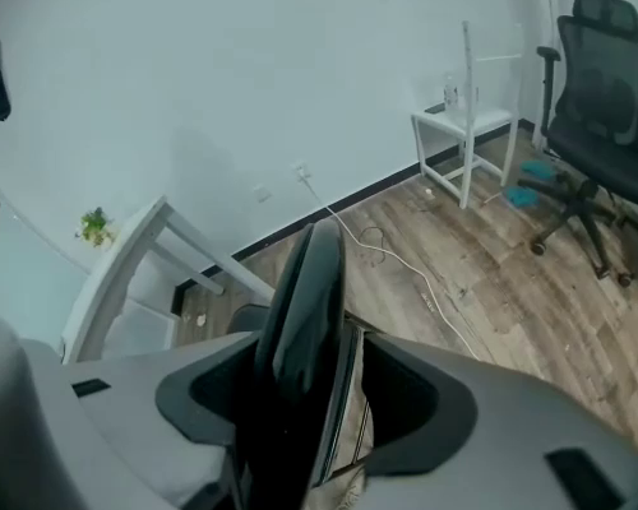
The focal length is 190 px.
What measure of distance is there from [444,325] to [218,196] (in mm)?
1254

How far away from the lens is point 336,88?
695mm

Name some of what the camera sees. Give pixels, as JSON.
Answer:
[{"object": "backrest", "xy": [303, 315]}, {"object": "small plant", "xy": [96, 225]}]

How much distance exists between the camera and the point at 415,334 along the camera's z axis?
2.307ft

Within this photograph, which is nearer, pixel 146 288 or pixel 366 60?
pixel 366 60

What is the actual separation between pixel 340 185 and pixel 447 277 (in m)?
0.757

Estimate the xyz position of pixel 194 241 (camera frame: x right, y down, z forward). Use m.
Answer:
(-0.447, -0.041, 0.619)

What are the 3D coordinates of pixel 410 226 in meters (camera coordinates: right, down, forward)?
(0.489, -0.147, 0.967)

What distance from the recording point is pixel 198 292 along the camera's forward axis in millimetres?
1378

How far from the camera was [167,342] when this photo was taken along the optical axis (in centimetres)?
117.3

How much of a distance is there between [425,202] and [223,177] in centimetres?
113.1

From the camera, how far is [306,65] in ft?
1.961

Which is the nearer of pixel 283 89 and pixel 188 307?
pixel 283 89

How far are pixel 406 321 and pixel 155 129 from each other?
55.80 inches

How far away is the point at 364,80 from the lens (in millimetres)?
683

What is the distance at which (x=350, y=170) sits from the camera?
1.036m

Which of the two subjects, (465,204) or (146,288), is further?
(146,288)

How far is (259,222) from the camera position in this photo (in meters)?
1.161
